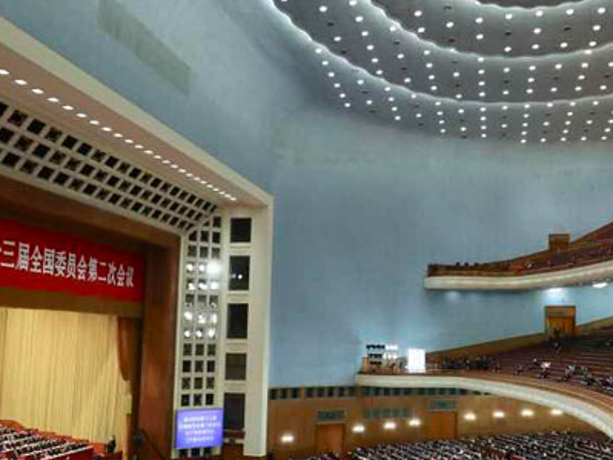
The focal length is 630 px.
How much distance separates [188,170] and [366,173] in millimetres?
9795

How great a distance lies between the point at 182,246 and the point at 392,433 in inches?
416

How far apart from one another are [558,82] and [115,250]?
46.0 ft

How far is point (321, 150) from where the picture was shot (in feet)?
76.9

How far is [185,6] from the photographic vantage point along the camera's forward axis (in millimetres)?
14632

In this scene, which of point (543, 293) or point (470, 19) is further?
point (543, 293)

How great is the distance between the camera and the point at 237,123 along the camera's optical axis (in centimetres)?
1789

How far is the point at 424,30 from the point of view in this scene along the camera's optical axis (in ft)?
53.9

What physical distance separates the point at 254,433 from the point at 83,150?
380 inches

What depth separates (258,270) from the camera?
1947 centimetres

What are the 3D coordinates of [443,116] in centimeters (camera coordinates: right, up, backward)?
(504, 409, -2283)

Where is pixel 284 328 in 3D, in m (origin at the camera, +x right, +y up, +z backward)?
(-0.68, -3.45, -21.79)

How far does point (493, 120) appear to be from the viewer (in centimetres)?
2289

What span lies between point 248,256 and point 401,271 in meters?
7.37

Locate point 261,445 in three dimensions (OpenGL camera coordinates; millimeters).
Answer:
(-1295, -6542, -18812)

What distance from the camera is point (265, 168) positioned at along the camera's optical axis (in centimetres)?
2007

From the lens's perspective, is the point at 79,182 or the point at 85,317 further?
the point at 85,317

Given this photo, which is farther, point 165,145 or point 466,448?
point 466,448

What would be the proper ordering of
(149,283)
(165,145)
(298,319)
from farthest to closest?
(298,319) > (149,283) > (165,145)

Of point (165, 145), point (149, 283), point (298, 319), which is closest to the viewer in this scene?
point (165, 145)

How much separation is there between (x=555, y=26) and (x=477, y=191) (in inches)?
406

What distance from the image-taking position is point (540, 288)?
24.4m

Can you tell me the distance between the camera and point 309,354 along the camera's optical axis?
2214 centimetres
